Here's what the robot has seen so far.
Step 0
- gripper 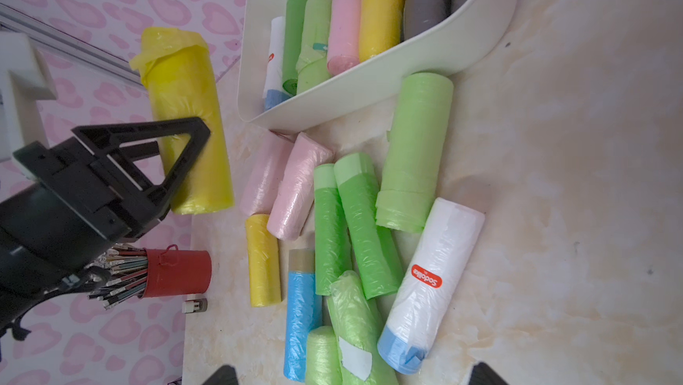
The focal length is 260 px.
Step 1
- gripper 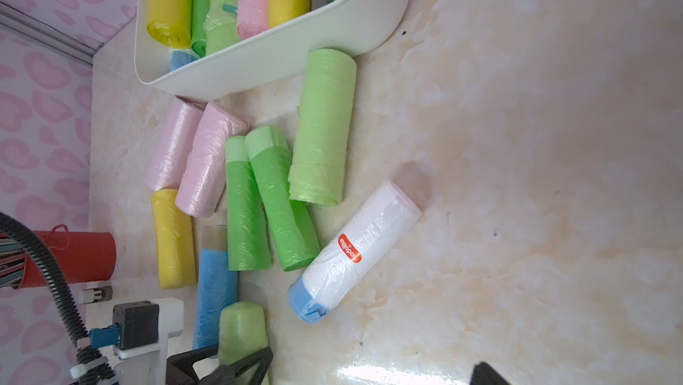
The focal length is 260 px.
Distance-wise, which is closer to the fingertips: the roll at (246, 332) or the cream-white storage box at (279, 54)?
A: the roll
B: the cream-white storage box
A
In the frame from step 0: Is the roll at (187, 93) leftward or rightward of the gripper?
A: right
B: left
B
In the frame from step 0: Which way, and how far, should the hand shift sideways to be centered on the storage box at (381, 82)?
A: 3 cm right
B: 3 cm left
A
